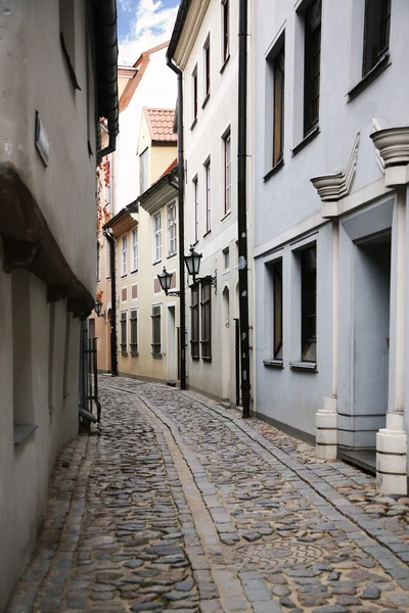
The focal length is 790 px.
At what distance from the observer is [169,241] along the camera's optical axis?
78.9 feet

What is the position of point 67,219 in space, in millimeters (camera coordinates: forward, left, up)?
(6125, 1056, 676)

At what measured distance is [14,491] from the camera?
4.37 metres

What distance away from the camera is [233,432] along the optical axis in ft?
36.3

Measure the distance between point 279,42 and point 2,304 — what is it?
8.92 meters

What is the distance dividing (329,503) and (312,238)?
400 cm

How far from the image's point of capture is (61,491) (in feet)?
22.9

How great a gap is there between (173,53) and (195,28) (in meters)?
2.57

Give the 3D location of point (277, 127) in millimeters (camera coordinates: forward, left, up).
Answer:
(12188, -1125, 2761)

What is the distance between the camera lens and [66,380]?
963cm

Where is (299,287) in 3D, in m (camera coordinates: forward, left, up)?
(10.61, -1.27, 0.25)

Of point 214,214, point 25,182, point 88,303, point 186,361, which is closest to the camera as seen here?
point 25,182

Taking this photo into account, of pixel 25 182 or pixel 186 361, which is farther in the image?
pixel 186 361

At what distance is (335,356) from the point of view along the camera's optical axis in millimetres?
8648

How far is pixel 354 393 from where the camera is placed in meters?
8.19

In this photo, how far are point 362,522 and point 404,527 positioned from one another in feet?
1.00

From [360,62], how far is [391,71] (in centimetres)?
126

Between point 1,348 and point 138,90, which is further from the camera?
point 138,90

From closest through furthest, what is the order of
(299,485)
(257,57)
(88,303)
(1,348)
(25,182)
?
(25,182)
(1,348)
(299,485)
(88,303)
(257,57)

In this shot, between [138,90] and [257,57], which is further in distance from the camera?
[138,90]

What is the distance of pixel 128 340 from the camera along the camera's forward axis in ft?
100

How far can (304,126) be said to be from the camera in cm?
1062

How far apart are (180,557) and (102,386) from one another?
19323mm
